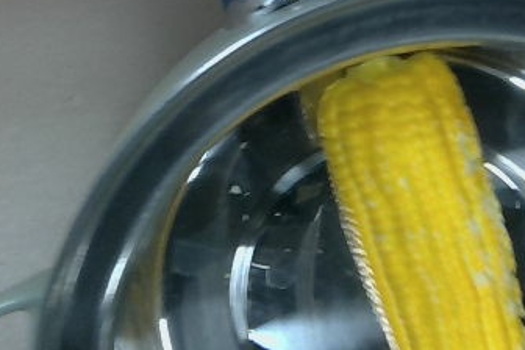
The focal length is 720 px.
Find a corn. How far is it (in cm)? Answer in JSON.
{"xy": [428, 239], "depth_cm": 23.8}
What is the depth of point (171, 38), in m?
0.327
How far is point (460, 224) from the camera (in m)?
0.237
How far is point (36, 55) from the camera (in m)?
0.327
